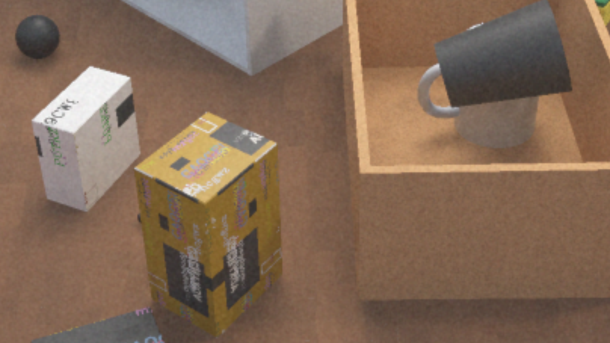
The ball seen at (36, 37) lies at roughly 41.0 in from the camera.
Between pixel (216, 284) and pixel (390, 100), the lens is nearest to pixel (216, 284).
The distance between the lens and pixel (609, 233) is 30.8 in.
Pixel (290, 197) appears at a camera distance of 35.8 in.
